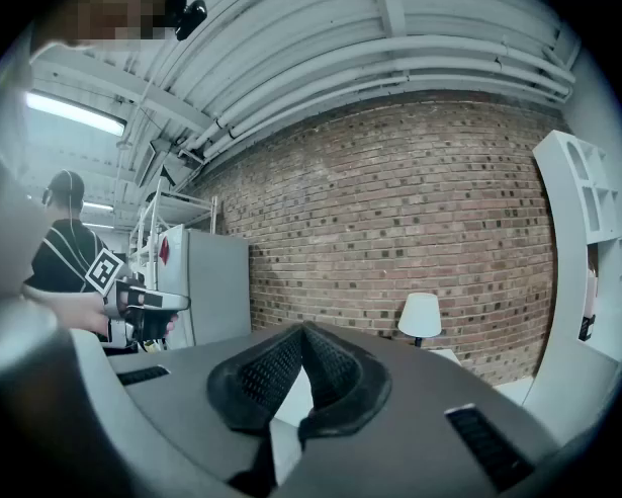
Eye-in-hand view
Question: Depth-wise, how much farther is the spot at (301, 111) than the spot at (394, 163) (centimetres)?
Answer: Looks like 28.7cm.

Question: Range to the spot at (266, 301) (centimetres)?
Answer: Maybe 116.6cm.

Question: Estimate how far from the lens the spot at (280, 131) is. In centimetres, please.
Answer: It's 125.3cm away.

Question: How far into the scene is the spot at (192, 255), counting from the camera (centimetres)?
Answer: I'd say 75.8cm.

Question: I'd like the distance from the camera to the spot at (436, 246). In centimetres, please.
Answer: About 73.1cm.

Question: What's the distance from my viewpoint to the spot at (356, 297) (centimetres)?
Answer: Depth: 89.7cm.

Question: From the spot at (394, 163), how far is the spot at (301, 111) (centimetres)?
Answer: My estimate is 99.7cm.

